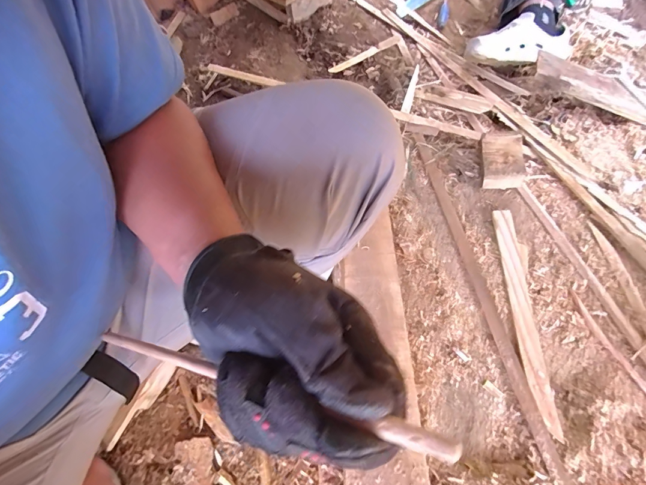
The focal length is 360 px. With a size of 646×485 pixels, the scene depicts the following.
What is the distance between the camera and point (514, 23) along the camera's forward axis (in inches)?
36.56

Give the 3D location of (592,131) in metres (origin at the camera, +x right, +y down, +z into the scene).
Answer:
(0.649, -0.267, 0.874)

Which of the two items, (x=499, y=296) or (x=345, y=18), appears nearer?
(x=499, y=296)

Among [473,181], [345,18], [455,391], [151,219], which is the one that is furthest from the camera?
[345,18]

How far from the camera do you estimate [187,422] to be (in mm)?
607

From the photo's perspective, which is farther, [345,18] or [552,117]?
[345,18]

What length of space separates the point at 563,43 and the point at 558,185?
0.440m

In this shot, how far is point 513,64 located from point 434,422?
899 millimetres

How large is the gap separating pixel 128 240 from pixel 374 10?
3.831 feet

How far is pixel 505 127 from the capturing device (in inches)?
34.75

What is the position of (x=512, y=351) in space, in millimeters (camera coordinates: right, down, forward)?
(336, 193, 643)

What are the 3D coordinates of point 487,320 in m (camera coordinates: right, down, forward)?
(0.309, 0.147, 0.679)

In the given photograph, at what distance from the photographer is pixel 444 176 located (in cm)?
83.1

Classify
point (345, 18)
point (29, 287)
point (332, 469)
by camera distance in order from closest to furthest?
point (29, 287) < point (332, 469) < point (345, 18)

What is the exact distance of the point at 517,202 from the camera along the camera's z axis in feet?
2.604

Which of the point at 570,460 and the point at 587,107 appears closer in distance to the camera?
the point at 570,460

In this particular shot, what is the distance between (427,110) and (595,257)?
0.496m

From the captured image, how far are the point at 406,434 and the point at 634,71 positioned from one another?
1.245 meters

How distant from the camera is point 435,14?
3.728 feet

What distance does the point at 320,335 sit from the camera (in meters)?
0.175

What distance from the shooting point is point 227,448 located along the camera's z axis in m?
0.580

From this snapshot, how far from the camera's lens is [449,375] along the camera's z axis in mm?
637

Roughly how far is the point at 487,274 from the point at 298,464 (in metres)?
0.483
